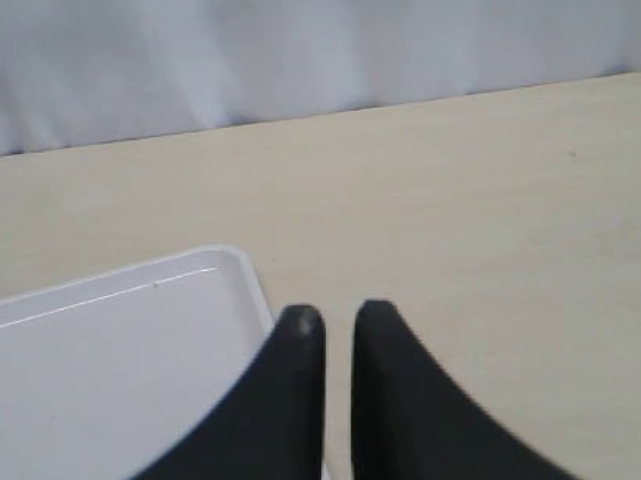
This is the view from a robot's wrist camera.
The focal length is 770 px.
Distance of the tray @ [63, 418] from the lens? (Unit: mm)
The depth is 431 mm.
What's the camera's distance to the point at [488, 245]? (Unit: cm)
Its depth is about 52 cm.
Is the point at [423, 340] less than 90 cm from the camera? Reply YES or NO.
YES
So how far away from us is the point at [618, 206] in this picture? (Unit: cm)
It's roughly 54 cm from the lens.
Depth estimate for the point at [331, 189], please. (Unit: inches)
I'd estimate 24 in.
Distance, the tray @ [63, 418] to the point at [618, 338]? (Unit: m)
Approximately 0.31 m.
